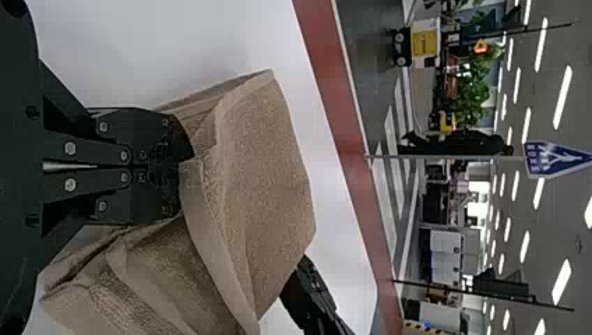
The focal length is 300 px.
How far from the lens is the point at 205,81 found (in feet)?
0.866

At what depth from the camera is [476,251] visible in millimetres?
8839

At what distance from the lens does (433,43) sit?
15.175 feet

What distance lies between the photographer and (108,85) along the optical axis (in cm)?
19.7

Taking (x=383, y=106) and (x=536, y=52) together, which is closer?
(x=383, y=106)

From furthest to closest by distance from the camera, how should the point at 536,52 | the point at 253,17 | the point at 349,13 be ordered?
the point at 536,52 → the point at 349,13 → the point at 253,17

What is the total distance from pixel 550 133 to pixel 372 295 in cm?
717.7

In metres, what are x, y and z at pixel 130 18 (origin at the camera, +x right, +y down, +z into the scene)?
(-0.113, -0.101, 0.204)

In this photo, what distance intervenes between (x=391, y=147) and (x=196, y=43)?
4846 millimetres

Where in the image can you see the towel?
(261,161)

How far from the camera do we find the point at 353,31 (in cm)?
321.6

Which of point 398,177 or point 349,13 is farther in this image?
point 398,177

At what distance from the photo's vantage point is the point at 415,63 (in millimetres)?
4888

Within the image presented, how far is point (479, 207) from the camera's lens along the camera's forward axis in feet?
31.809

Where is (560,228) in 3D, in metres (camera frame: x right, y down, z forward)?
(4.430, 1.040, 5.015)

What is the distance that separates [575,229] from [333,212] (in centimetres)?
583.4

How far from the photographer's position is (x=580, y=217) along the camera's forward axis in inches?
173.87

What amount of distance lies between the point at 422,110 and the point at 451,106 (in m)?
2.551
